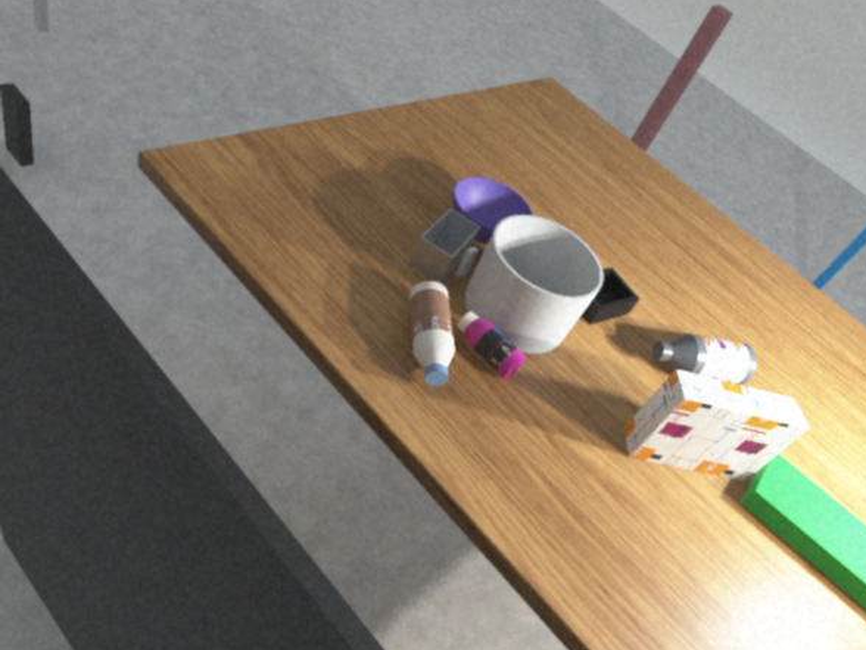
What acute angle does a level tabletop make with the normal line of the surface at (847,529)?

About 90°.

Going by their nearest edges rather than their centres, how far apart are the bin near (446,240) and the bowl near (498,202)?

About 0.8 centimeters.

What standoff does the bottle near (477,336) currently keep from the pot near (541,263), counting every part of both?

About 1.0 centimeters.

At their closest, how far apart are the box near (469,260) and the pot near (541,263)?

About 1.1 centimeters.

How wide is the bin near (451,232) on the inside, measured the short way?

About 5.2 centimeters.

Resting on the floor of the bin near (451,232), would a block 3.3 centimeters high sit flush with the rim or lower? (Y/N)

Y.

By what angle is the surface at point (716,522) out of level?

About 0°.

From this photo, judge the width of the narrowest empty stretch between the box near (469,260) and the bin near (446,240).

About 0.8 centimeters.

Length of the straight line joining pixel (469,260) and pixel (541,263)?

About 12.5 centimeters.

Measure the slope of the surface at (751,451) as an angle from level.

About 90°.

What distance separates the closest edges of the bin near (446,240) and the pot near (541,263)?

About 3.2 centimeters.

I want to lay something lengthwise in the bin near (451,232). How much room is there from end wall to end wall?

About 9.9 centimeters.

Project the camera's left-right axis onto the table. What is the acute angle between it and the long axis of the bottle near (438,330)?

About 86°.

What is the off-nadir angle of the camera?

About 47°.

